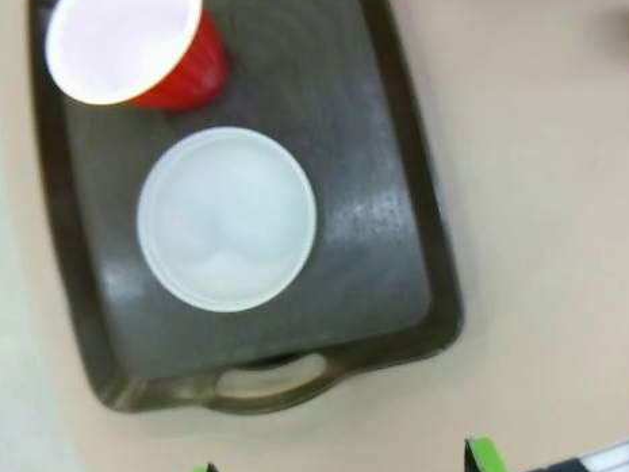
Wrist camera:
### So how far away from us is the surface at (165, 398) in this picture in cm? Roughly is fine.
roughly 35 cm

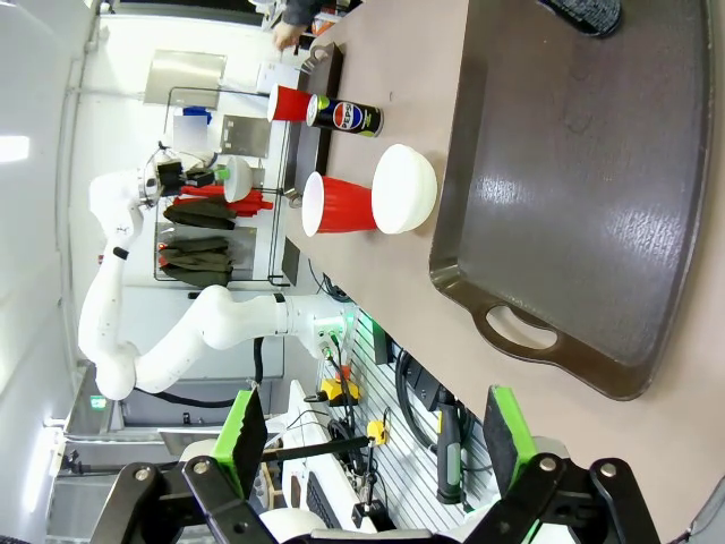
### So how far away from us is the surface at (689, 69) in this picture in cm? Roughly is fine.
roughly 19 cm

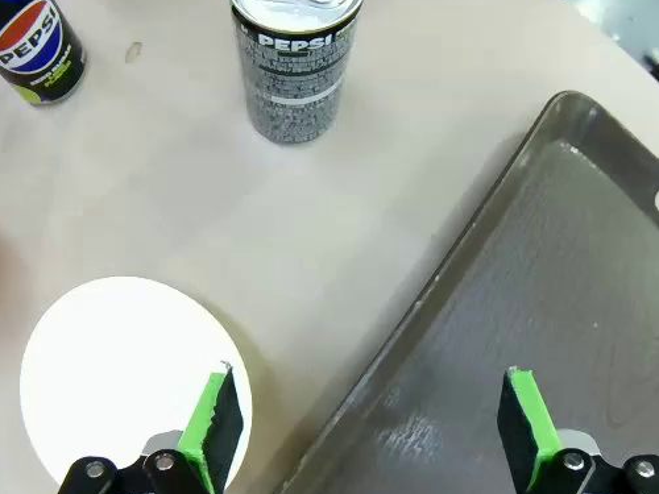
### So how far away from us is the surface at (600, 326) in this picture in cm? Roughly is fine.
roughly 25 cm

